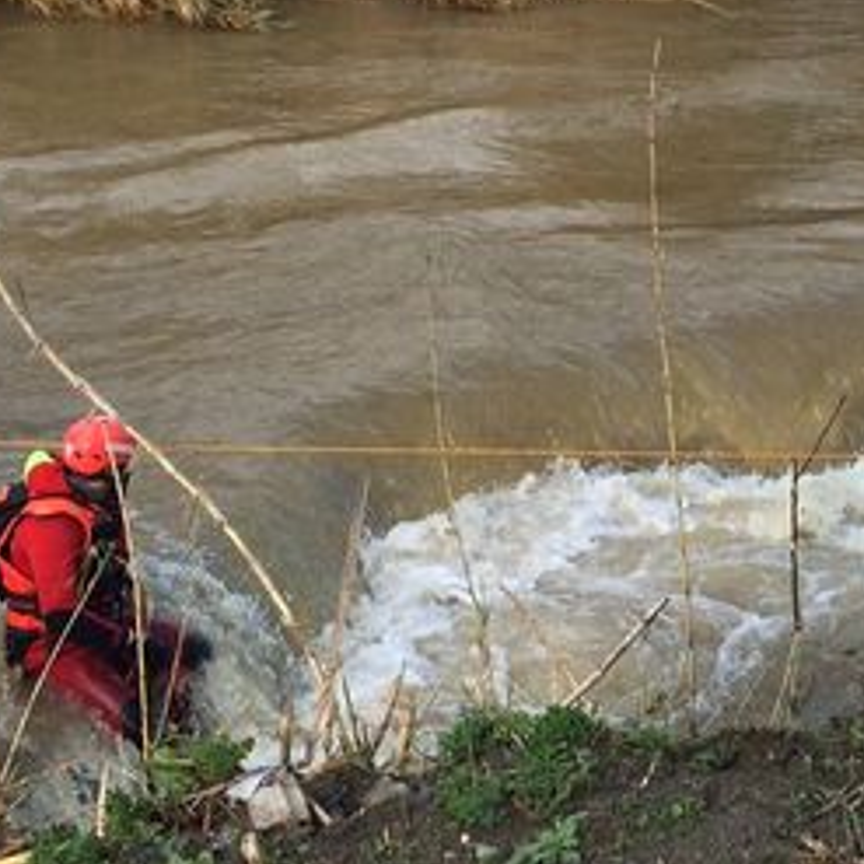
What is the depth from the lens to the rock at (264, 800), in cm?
303.3
